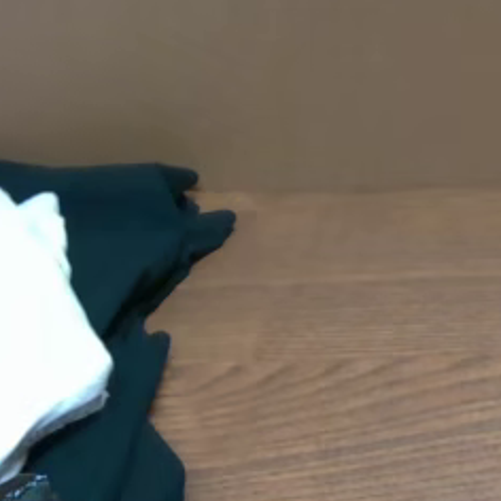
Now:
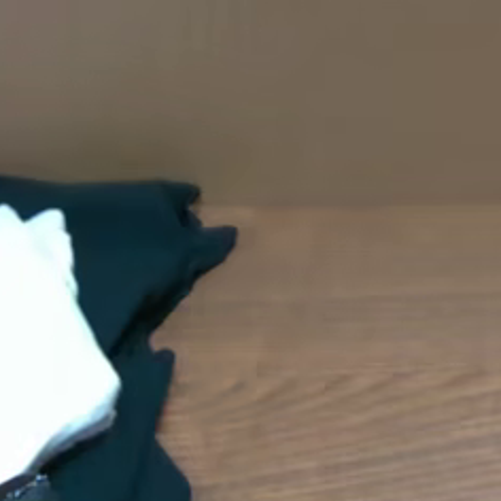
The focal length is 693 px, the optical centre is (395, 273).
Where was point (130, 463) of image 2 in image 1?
[122, 446]
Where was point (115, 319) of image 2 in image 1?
[109, 301]
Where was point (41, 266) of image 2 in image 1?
[34, 248]
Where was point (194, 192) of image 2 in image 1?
[192, 177]
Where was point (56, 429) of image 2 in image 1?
[46, 410]
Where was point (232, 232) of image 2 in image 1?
[230, 217]
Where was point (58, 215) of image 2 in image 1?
[52, 198]
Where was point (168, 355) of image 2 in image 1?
[164, 338]
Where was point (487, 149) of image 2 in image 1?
[490, 134]
